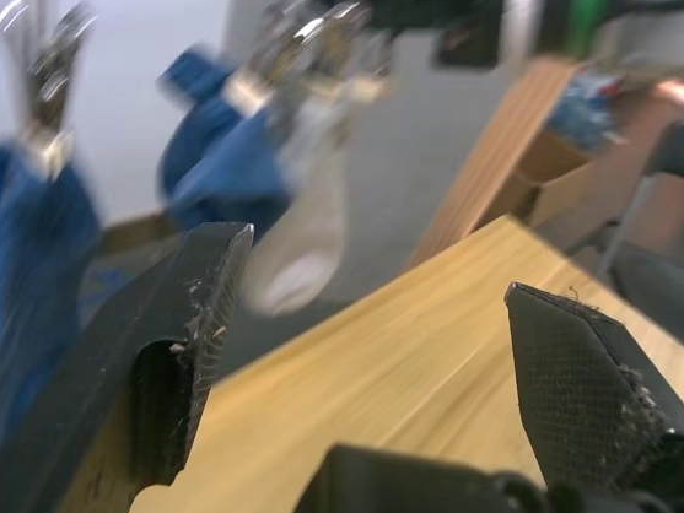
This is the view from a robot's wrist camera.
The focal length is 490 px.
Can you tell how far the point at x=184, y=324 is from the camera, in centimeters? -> The point at x=184, y=324 sits about 6 centimeters away.
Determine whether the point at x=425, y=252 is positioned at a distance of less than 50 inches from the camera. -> yes
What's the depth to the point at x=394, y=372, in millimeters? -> It's 422 millimeters away.
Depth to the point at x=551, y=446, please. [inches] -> Close to 3 inches.
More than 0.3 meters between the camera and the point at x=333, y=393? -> yes
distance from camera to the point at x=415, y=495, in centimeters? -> It's about 4 centimeters away.
